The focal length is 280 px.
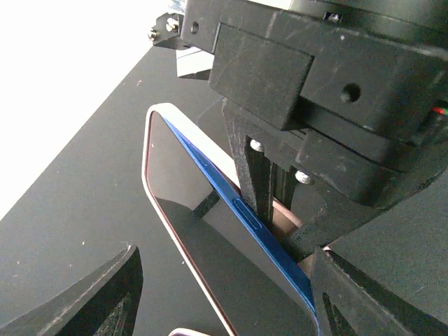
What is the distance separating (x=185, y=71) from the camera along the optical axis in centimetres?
14.0

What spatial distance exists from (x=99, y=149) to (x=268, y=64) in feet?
1.49

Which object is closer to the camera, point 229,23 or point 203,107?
point 229,23

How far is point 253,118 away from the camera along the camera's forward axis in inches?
3.43

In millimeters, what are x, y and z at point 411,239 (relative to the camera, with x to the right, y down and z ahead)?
(116, 43, 169)

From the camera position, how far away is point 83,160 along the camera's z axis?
0.48 m

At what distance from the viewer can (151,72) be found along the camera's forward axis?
49.3 centimetres

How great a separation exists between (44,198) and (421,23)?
22.95 inches

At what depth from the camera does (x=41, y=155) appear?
0.55m

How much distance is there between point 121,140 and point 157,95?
0.307ft

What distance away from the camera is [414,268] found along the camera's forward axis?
0.532ft

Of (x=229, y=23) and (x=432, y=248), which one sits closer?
(x=229, y=23)

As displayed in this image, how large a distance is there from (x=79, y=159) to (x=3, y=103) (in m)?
0.16

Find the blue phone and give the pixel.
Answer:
(210, 238)

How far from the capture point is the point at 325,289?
77 mm

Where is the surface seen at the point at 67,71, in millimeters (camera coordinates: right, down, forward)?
(-287, -181, 497)

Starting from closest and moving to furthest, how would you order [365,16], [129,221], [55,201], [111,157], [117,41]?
[365,16]
[129,221]
[111,157]
[55,201]
[117,41]

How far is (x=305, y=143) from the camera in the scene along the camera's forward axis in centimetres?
7.1
